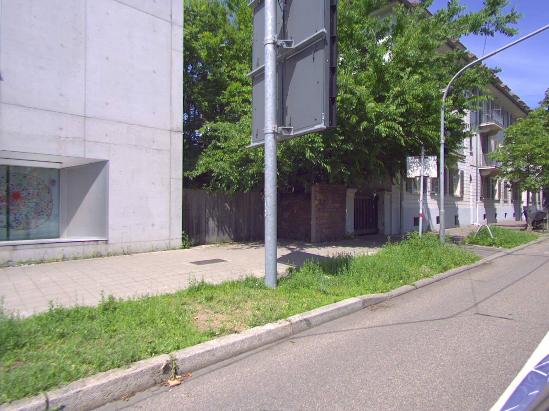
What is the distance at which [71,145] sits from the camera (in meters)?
8.59

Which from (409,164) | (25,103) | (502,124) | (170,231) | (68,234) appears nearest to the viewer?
(25,103)

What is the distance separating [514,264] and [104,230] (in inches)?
449

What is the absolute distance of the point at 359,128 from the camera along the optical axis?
33.2ft

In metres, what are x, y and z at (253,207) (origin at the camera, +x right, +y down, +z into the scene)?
(-0.85, 0.09, 13.53)

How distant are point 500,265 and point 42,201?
40.3 ft

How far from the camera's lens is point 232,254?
962cm

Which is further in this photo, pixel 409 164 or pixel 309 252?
pixel 409 164

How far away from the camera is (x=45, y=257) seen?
821 centimetres

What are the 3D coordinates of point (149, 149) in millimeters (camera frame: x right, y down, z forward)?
(-3695, -1584, 9973)

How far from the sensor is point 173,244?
34.6ft

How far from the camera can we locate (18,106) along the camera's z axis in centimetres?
784

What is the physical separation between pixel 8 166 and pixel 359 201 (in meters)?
14.6

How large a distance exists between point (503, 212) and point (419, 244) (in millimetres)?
26661

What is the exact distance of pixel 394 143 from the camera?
12809 mm

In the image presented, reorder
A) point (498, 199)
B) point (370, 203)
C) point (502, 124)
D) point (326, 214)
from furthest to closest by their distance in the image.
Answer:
point (498, 199), point (502, 124), point (370, 203), point (326, 214)

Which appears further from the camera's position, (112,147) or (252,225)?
(252,225)

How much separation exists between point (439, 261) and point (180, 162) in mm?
7850

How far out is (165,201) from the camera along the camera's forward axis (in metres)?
10.4

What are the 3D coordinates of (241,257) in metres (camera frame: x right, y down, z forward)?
(-0.89, 1.33, 9.04)

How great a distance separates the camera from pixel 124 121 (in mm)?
9489

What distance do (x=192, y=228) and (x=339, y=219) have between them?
5.71m

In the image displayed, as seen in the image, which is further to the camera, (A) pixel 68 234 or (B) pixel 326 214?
(B) pixel 326 214
